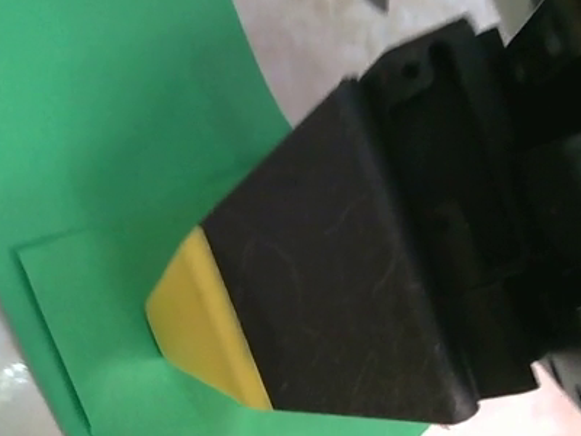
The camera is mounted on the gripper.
the paper near (80, 93) z distance from camera: 5.5 inches
distance camera to the spot at (366, 153): 3.6 inches
sensor-to-spot at (580, 336) distance: 2.8 inches
